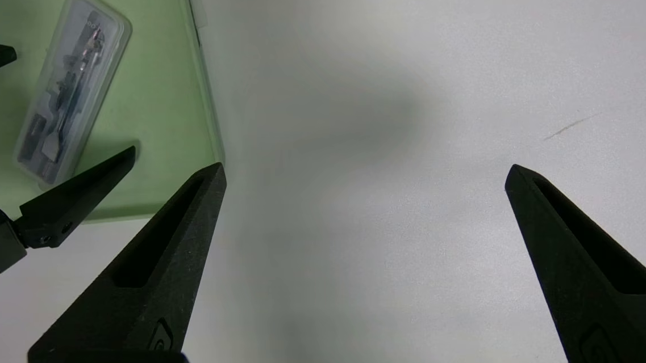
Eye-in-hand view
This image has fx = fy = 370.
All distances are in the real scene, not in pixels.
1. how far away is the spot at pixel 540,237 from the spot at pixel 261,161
About 0.173 m
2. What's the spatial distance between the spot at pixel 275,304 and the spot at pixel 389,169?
About 0.124 m
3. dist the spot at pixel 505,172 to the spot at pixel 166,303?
About 0.195 m
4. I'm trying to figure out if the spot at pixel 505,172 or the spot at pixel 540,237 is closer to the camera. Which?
The spot at pixel 540,237
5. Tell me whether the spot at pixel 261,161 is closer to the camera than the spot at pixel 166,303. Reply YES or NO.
NO
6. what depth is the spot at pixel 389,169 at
About 0.222 m
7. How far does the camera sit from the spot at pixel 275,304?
About 0.258 m
